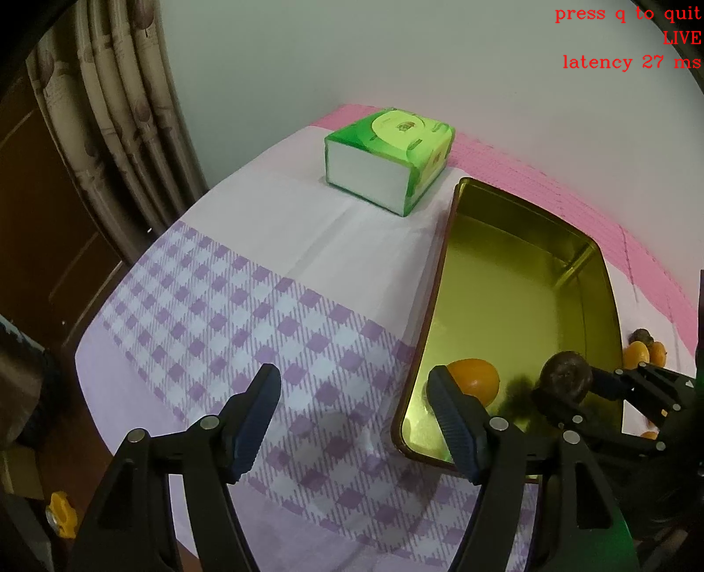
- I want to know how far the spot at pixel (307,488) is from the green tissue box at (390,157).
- Roughly 26.0 centimeters.
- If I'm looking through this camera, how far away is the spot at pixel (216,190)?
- Roughly 27.2 centimeters.
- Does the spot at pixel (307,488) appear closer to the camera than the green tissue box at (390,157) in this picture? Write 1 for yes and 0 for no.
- 1
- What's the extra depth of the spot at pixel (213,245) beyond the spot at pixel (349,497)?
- Roughly 9.5 centimeters.
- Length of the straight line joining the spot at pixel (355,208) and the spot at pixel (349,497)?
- Roughly 24.6 centimeters.
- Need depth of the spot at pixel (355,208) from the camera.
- Roughly 25.9 centimeters.
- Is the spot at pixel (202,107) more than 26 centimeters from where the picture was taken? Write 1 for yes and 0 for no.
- 1
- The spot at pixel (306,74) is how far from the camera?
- Roughly 40.8 centimeters.
